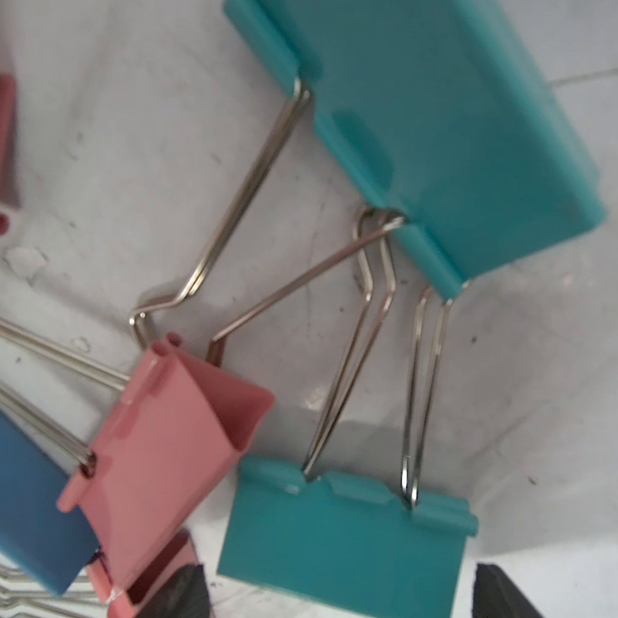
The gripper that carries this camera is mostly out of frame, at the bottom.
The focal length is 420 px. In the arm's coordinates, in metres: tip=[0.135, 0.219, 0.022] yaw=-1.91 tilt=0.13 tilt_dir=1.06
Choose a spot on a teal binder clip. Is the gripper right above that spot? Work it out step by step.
Teal binder clip: pixel (336, 540)
Where the gripper would land: (347, 556)
Gap right in the picture ≈ -0.001 m
Gap up in the picture ≈ 0.017 m
Picture right, in the arm's axes = (cos(yaw), sin(yaw)) = (cos(-1.91), sin(-1.91)) = (-0.333, -0.943)
Picture up, in the arm's axes = (-sin(yaw), cos(yaw)) = (0.943, -0.333)
Move = gap right × picture right + gap up × picture up = -0.001 × (-0.333, -0.943) + 0.017 × (0.943, -0.333) = (0.016, -0.005) m
Target = tip + move = (0.135, 0.219) + (0.016, -0.005) = (0.151, 0.214) m
Length of the move = √(0.016² + (-0.005)²) = 0.017 m
Lined up (within 0.02 m)? 0.017 < 0.02, so yes
